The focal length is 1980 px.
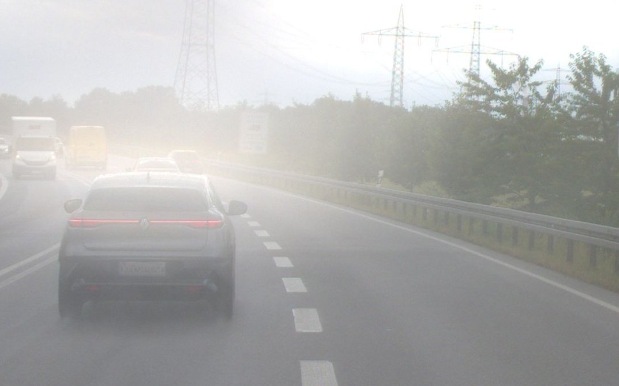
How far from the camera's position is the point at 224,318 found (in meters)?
18.8

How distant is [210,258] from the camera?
18687mm

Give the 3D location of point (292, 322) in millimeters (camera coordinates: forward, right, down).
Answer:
(19685, -165, 1282)

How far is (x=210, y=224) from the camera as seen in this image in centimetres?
1878

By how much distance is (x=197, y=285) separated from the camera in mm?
18743

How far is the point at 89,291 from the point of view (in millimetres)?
18643

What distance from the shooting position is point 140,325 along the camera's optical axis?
18.7 metres

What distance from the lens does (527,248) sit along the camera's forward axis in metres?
35.9

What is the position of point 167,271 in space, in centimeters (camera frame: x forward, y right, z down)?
(1862, -133, 73)

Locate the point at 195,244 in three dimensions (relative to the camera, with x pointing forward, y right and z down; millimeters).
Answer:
(18774, -1084, 489)

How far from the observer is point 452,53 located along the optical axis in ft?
109

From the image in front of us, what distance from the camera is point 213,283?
18.7 m
